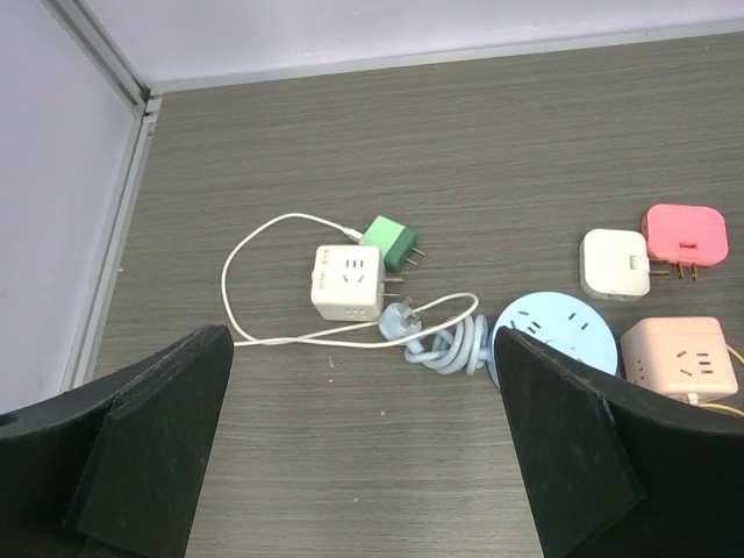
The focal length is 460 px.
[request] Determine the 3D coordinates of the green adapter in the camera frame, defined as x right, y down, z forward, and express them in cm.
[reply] (1.4, -3.7, 43.3)
